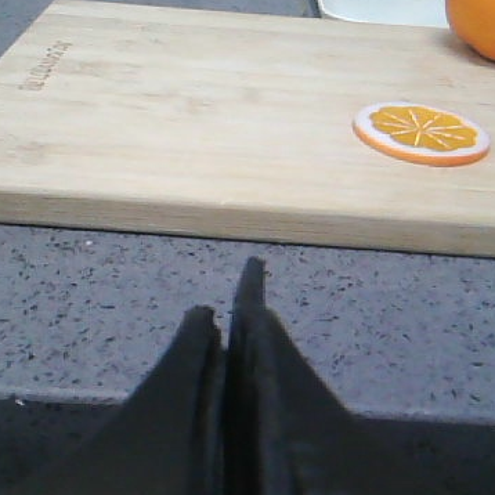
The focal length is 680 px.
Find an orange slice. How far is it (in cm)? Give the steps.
Pixel: (409, 130)
Edge pixels: (356, 118), (487, 151)
Size in pixels = √((487 − 356)² + (151 − 118)²) = 135 px
Actual size ≈ 5.7 cm
Depth = focal length × actual size ÷ size in pixels = 680 × 5.7 ÷ 135 = 28.7 cm
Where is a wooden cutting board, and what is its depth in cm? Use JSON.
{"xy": [123, 116], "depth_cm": 29.7}
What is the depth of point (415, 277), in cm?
23.8
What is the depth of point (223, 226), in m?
0.247
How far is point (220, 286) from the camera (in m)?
0.226
